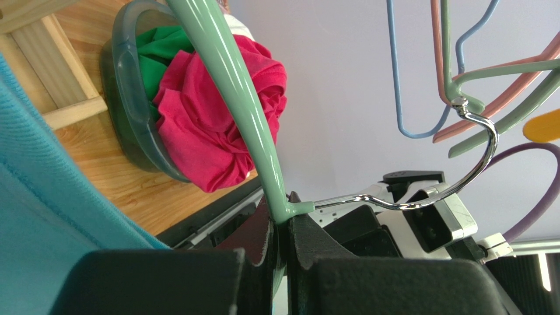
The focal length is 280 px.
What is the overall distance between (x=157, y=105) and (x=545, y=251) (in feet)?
3.12

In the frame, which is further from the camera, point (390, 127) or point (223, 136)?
point (390, 127)

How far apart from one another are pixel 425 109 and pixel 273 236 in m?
0.78

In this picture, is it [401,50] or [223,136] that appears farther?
[401,50]

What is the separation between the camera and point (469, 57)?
699 millimetres

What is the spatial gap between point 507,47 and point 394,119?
299mm

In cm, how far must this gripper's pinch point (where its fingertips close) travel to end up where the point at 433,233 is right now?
13.7

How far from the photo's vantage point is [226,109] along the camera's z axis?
0.36 meters

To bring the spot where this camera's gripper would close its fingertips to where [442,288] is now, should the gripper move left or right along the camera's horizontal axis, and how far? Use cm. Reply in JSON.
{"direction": "right", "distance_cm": 1.8}

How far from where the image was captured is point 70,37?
0.34 m

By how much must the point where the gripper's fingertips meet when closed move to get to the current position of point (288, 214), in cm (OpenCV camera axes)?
(0.2, 0.1, -4.6)

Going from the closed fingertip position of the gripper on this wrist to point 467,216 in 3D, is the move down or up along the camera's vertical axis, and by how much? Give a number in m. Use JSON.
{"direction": "down", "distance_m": 0.022}

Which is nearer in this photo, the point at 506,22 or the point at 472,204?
the point at 506,22

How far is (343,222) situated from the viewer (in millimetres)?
235

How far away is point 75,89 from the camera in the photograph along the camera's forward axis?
0.953ft

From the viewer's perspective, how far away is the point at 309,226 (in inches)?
3.77

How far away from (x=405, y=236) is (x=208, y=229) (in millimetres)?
383

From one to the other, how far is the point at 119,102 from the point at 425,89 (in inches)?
27.71

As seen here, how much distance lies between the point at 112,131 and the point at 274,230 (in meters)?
0.36

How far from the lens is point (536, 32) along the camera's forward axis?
2.140ft

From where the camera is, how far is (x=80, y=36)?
353mm

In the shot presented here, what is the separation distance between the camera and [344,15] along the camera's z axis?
768mm

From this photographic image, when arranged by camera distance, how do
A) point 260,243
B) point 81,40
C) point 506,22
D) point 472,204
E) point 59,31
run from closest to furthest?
1. point 260,243
2. point 59,31
3. point 81,40
4. point 506,22
5. point 472,204

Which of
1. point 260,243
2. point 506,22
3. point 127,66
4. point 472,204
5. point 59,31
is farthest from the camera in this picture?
point 472,204

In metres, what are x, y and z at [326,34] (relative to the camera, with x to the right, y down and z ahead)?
(0.118, -0.351, 0.790)

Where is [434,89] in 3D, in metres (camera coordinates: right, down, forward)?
(0.392, -0.183, 0.733)

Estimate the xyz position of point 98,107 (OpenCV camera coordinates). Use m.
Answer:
(-0.199, -0.056, 0.301)
